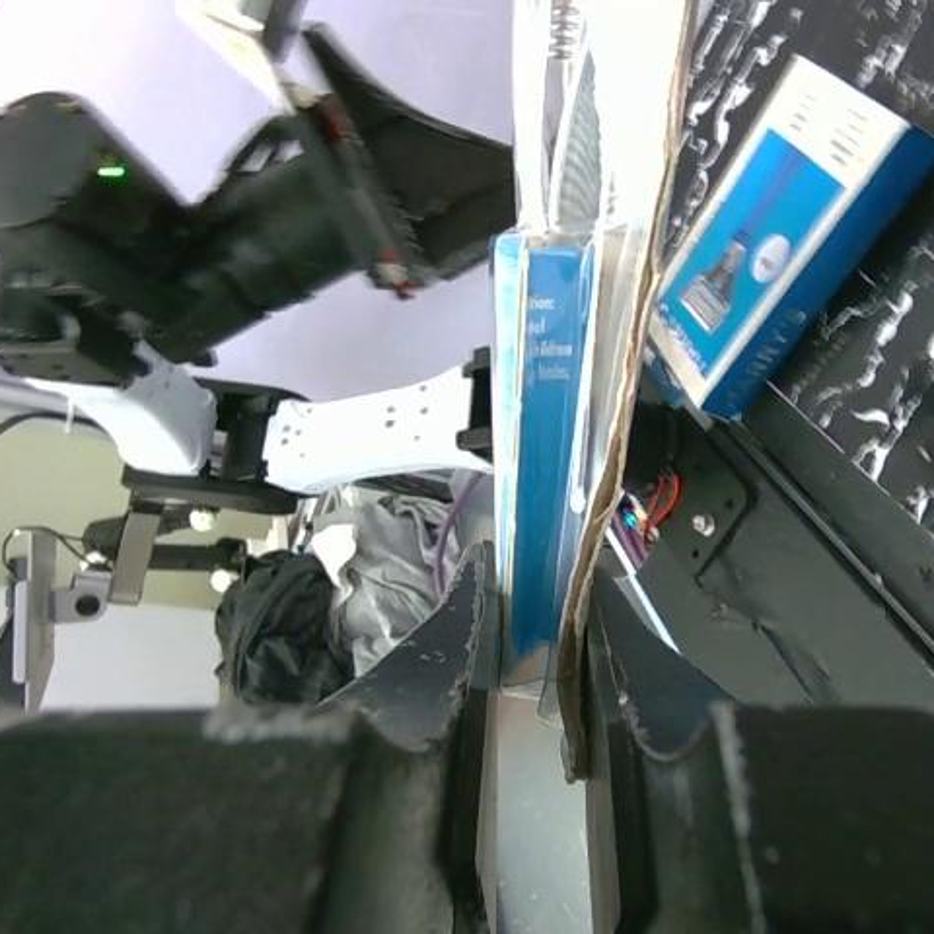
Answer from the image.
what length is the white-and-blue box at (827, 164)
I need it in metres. Maybe 0.192 metres.
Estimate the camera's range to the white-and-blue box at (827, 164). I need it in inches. Roughly 16.4 inches from the viewpoint.
